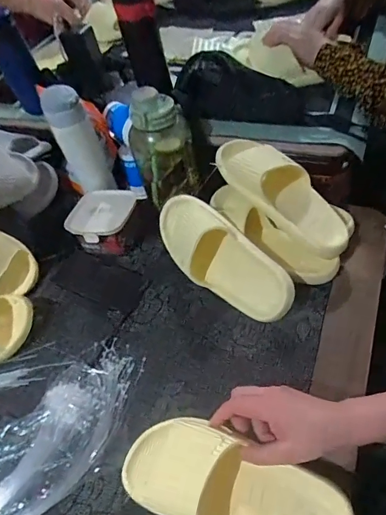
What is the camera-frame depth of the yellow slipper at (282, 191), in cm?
63.7
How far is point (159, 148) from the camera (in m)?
0.644
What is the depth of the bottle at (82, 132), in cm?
70.1
